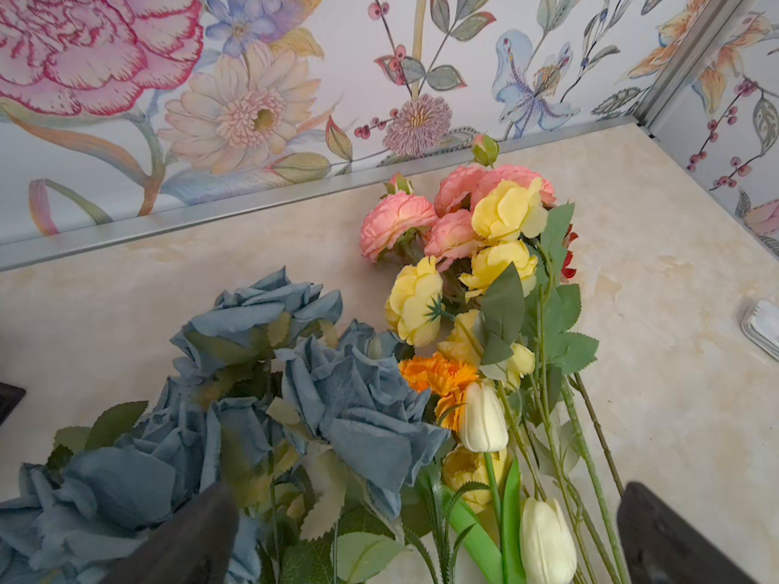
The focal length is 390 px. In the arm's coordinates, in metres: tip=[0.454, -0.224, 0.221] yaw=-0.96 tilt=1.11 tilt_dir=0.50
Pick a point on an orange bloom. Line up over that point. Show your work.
Orange bloom: pixel (439, 374)
Spot straight below the gripper: (376, 548)
Error right in the image ≈ 0.036 m
Error up in the image ≈ 0.090 m
Image right, in the arm's axes = (cos(yaw), sin(yaw)) = (cos(-0.96), sin(-0.96)) = (0.574, -0.819)
Image up, in the arm's axes = (-sin(yaw), cos(yaw)) = (0.819, 0.574)
Move = error right × image right + error up × image up = 0.036 × (0.574, -0.819) + 0.090 × (0.819, 0.574) = (0.094, 0.022) m
New position = tip + move = (0.454, -0.224) + (0.094, 0.022) = (0.548, -0.202) m
Length of the move = √(0.094² + 0.022²) = 0.097 m
Lined up before moving (within 0.02 m)? 0.097 ≥ 0.02, so no
